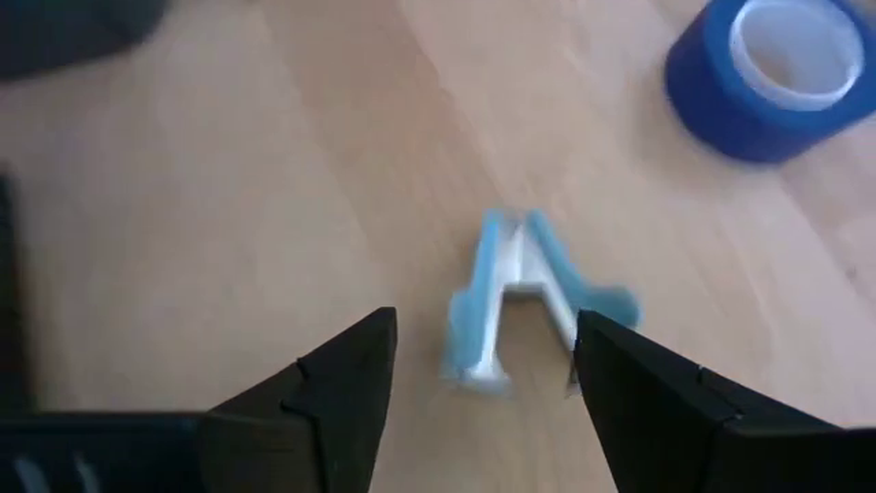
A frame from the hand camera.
The side of the gripper that the roll is on is the right.
Seen from the camera, the roll lies at a depth of 148 mm.
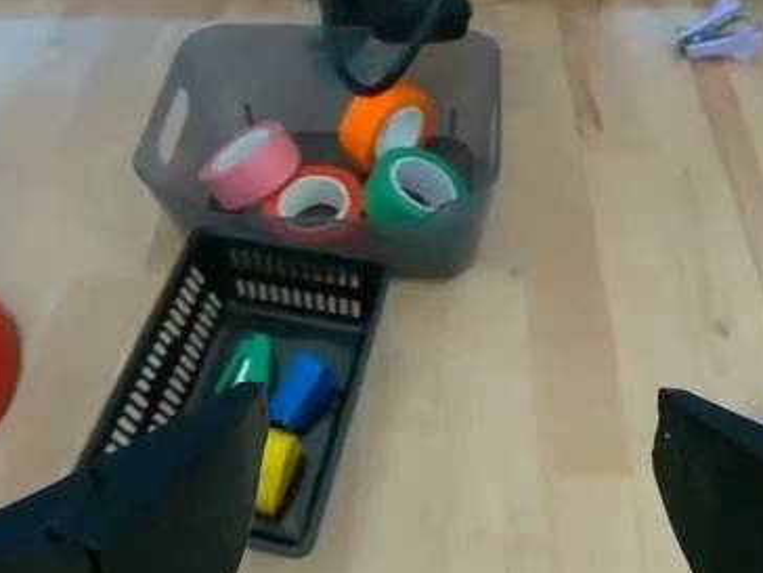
The side of the gripper that the black slotted basket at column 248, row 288 is on is the left.
Seen from the camera, the black slotted basket lies at a depth of 391 mm.
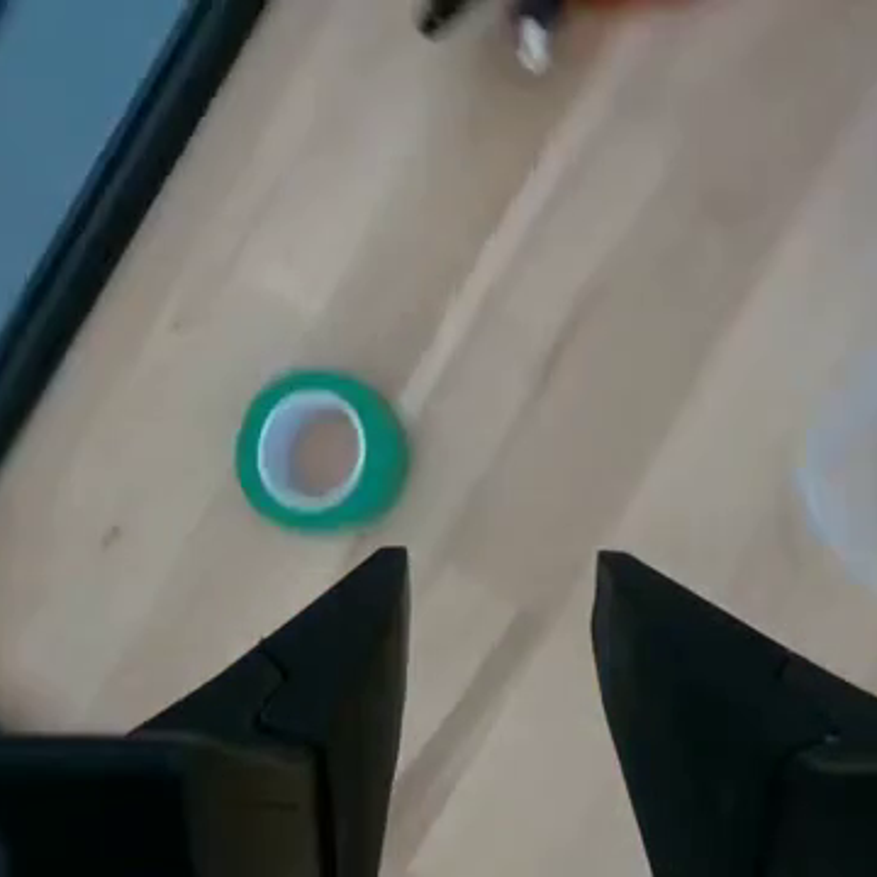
The side of the gripper that the green tape roll is on is the left.
Seen from the camera, the green tape roll lies at a depth of 290 mm.
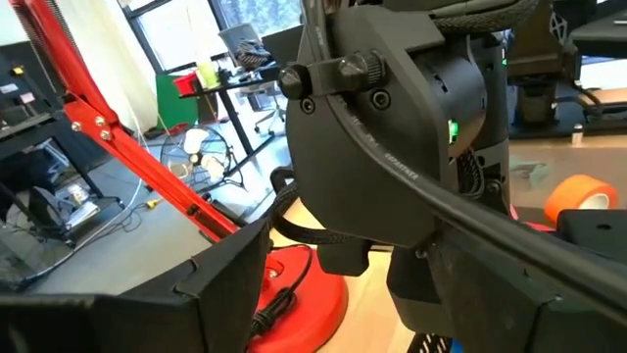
The side of the gripper that the roll at column 582, row 192 is on is the right.
Seen from the camera, the roll at column 582, row 192 lies at a depth of 301 mm.
